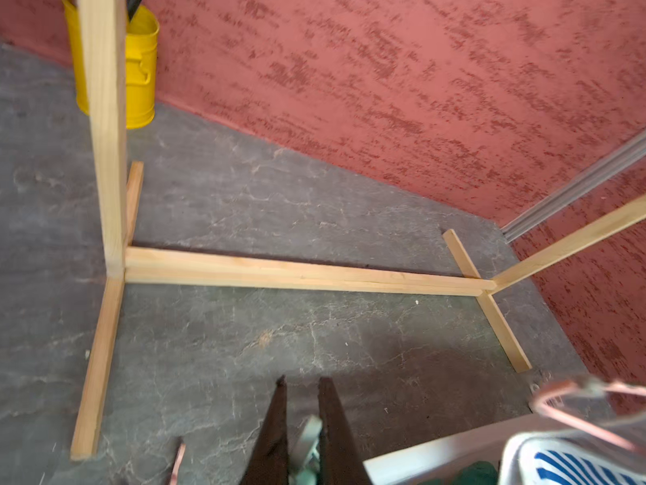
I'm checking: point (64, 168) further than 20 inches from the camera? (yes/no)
No

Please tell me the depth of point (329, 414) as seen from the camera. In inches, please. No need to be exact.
Approximately 3 inches

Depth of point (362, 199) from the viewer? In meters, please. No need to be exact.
Approximately 0.55 meters

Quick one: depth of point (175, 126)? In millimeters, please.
Approximately 402 millimeters

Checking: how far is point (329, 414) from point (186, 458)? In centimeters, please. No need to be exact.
Approximately 21 centimeters

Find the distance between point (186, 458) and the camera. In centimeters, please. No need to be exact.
Approximately 21 centimeters

